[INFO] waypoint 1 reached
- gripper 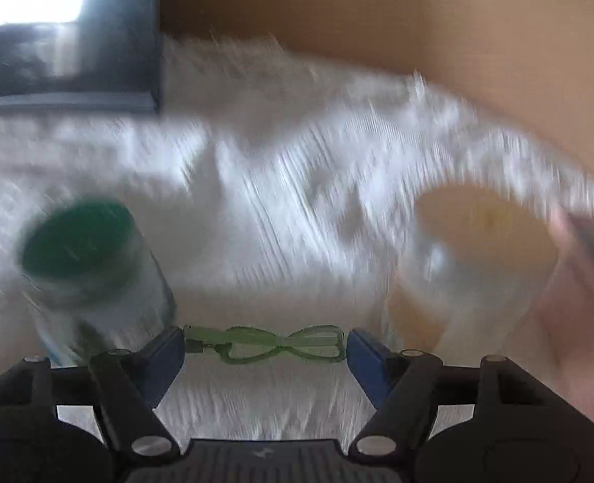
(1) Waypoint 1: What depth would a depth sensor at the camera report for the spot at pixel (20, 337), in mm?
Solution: 193
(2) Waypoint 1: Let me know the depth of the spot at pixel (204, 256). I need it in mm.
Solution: 271
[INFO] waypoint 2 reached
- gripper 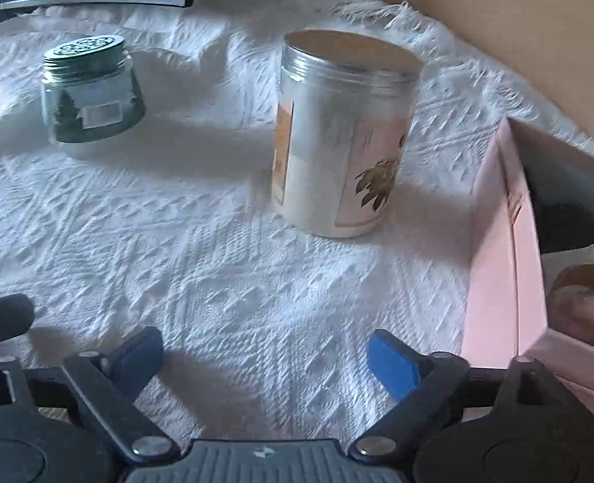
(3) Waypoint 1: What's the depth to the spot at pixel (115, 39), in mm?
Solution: 269
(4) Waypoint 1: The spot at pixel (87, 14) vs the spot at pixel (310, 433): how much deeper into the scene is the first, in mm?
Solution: 88
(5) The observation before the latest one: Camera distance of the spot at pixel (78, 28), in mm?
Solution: 272
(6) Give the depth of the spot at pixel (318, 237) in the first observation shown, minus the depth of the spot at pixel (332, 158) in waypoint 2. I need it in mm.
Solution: 106
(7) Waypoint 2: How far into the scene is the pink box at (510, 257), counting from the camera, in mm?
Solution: 148
